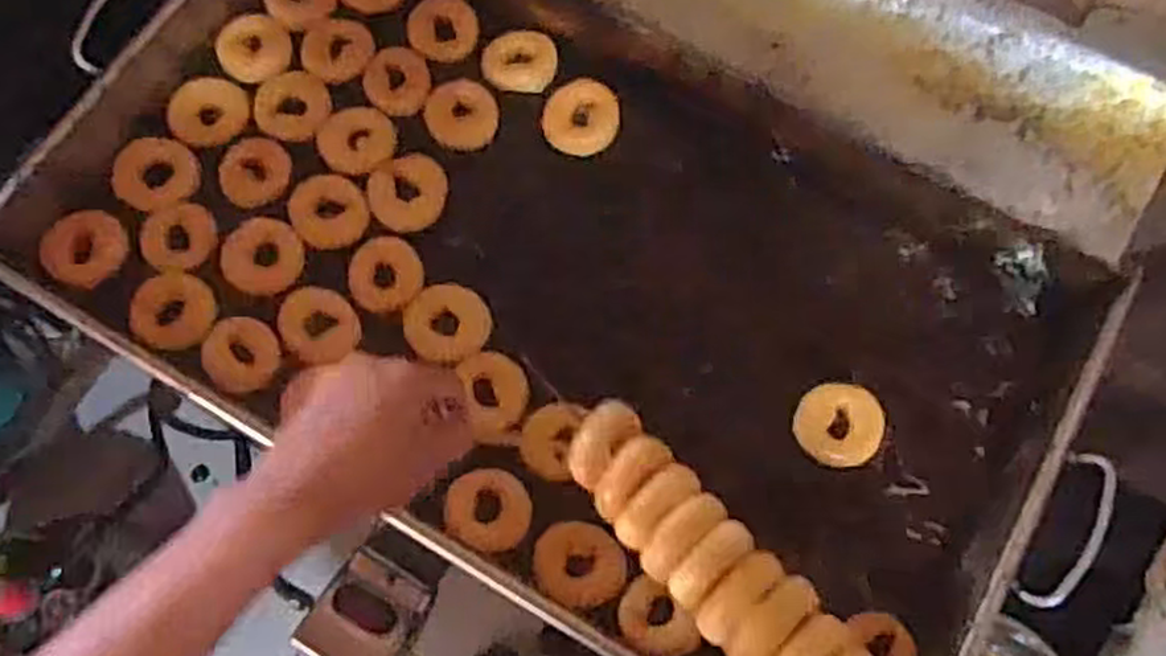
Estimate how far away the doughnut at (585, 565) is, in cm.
76.4
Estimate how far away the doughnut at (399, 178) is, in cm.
87.6
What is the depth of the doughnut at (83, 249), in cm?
84.8
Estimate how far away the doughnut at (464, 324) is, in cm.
82.9
